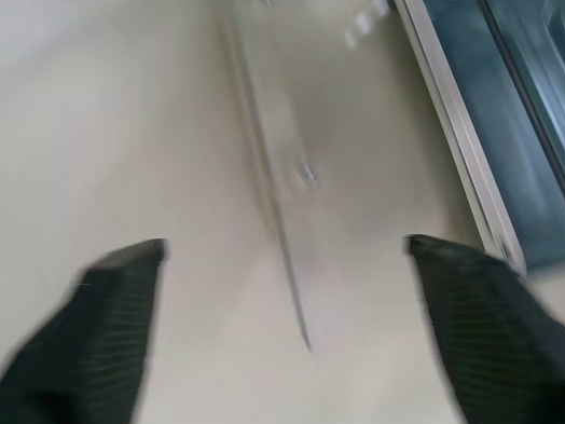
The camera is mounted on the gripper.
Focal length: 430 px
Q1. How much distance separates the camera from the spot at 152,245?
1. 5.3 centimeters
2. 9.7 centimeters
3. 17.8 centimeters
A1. 2.

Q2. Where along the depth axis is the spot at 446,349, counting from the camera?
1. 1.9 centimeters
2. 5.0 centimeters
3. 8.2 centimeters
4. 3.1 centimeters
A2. 3.

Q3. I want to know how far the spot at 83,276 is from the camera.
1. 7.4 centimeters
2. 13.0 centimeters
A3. 1.

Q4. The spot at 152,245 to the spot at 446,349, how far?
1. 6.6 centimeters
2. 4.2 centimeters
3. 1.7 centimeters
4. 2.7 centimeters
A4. 1.

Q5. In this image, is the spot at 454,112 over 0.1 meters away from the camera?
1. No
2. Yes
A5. 2.

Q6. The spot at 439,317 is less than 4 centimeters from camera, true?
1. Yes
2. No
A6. 2.

